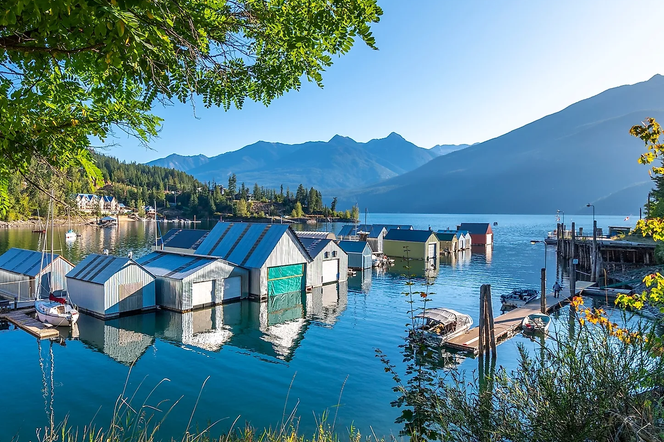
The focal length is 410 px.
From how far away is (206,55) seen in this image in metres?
2.94

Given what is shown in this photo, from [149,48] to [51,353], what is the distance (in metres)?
19.5

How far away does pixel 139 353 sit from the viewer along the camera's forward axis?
17.3m

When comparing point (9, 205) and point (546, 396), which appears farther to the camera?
point (546, 396)

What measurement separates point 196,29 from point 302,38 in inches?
41.3

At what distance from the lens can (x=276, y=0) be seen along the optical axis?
375cm

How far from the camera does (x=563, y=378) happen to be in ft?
16.1

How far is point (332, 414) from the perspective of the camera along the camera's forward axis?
13.0 meters

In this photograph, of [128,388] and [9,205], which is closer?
[9,205]

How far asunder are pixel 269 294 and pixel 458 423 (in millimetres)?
24997

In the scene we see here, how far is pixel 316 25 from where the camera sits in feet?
12.0

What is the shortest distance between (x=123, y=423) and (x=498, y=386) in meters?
10.8

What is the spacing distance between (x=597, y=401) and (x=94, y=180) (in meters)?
5.39

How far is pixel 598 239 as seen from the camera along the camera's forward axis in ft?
159

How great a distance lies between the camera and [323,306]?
29253 millimetres

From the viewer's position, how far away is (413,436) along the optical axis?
7.32m

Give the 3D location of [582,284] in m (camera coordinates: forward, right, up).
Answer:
(37.59, 20.17, -5.20)

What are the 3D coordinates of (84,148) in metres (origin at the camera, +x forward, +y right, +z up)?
(3.67, -2.40, 0.70)

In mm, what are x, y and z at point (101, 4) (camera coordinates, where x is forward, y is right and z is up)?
(1808, -1098, 1029)

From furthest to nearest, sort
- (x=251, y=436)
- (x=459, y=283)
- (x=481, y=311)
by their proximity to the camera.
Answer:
1. (x=459, y=283)
2. (x=481, y=311)
3. (x=251, y=436)

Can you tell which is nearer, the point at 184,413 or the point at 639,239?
the point at 184,413

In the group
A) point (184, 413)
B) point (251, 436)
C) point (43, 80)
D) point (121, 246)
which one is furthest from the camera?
point (121, 246)

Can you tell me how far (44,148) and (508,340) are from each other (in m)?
24.1
